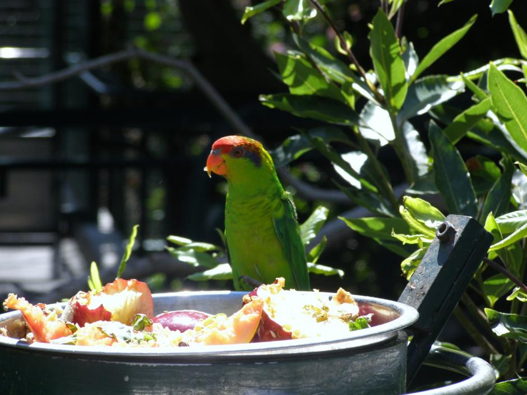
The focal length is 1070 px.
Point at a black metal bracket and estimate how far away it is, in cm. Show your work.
Pixel: (442, 280)
Opposite edges: (407, 381), (469, 217)
Size in pixels = sqrt((469 - 407)^2 + (381 - 217)^2) = 175 px
True size ≈ 11.9 cm
Depth = focal length * true size / size in pixels = 1070 * 11.9 / 175 = 72.8 cm
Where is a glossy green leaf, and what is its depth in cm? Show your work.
Pixel: (387, 60)
Opposite edges: (379, 9), (398, 108)
Size in pixels = sqrt((398 - 379)^2 + (108 - 9)^2) = 101 px
True size ≈ 8.4 cm
Depth = focal length * true size / size in pixels = 1070 * 8.4 / 101 = 89.0 cm
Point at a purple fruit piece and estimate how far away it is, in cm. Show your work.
Pixel: (180, 319)
Opposite edges: (153, 321), (209, 316)
Size in pixels = sqrt((209 - 153)^2 + (321 - 316)^2) = 56 px
True size ≈ 3.8 cm
Depth = focal length * true size / size in pixels = 1070 * 3.8 / 56 = 72.6 cm
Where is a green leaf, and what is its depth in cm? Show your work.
Pixel: (312, 108)
Opposite edges: (259, 97), (358, 117)
Size in pixels = sqrt((358 - 259)^2 + (117 - 97)^2) = 101 px
True size ≈ 8.7 cm
Depth = focal length * true size / size in pixels = 1070 * 8.7 / 101 = 92.2 cm
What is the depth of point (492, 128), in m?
0.902
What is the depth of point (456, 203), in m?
0.866
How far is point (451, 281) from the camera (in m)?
0.721
